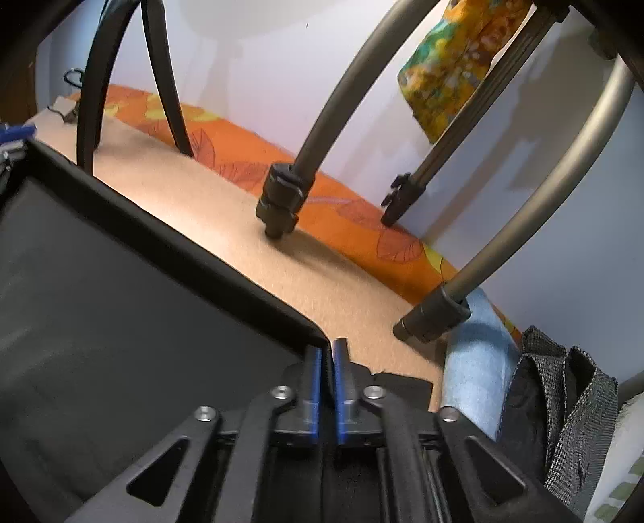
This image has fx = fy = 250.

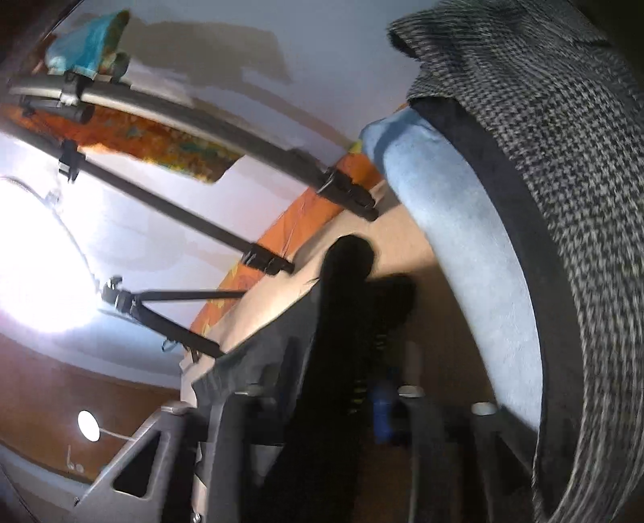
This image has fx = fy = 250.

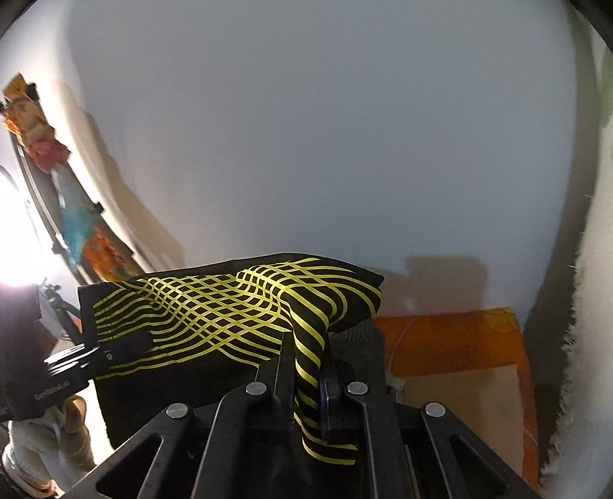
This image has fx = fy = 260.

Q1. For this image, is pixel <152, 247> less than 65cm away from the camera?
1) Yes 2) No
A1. 1)

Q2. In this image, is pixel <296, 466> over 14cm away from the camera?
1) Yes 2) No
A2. 2)

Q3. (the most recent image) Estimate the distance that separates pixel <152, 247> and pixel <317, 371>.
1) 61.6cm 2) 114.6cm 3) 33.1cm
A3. 3)

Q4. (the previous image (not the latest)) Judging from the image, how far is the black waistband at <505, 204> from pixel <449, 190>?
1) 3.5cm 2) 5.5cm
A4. 1)

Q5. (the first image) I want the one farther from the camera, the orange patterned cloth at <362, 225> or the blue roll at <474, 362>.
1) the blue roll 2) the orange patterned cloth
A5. 2)

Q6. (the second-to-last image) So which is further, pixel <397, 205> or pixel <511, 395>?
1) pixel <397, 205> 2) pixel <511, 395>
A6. 1)

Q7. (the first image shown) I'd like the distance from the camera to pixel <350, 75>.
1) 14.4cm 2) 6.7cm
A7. 2)

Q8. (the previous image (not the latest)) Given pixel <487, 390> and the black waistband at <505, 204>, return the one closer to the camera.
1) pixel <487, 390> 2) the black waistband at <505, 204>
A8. 2)

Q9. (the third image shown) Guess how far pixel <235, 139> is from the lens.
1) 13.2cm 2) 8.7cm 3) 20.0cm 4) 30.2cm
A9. 3)

